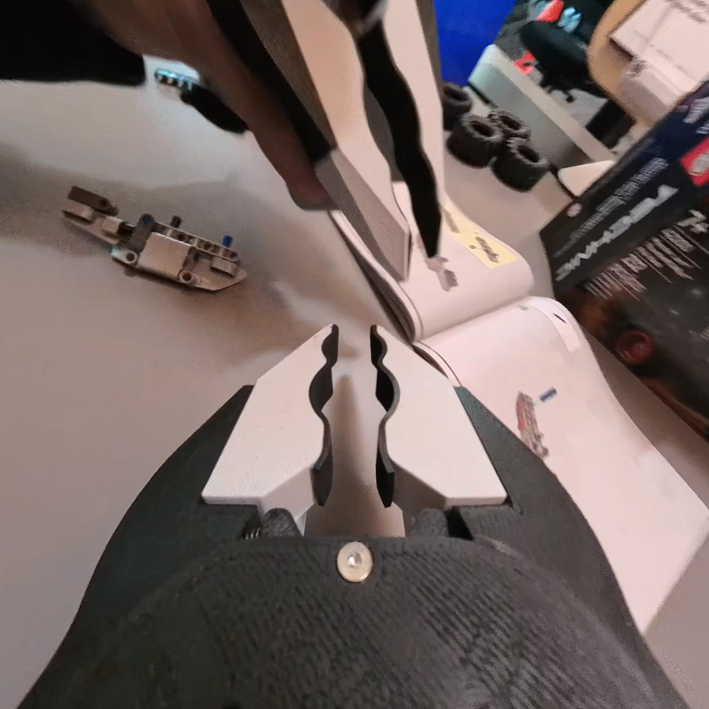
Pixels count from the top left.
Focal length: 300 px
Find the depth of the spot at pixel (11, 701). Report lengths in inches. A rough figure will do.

About 4 in.

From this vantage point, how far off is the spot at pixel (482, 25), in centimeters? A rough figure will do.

About 33 cm.

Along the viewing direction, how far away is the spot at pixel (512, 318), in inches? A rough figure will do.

About 9 in.

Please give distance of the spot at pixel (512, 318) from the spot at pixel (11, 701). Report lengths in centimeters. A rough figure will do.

About 29 cm.

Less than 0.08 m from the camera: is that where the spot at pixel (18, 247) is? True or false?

False.

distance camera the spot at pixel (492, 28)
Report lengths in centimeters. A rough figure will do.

About 34 cm.

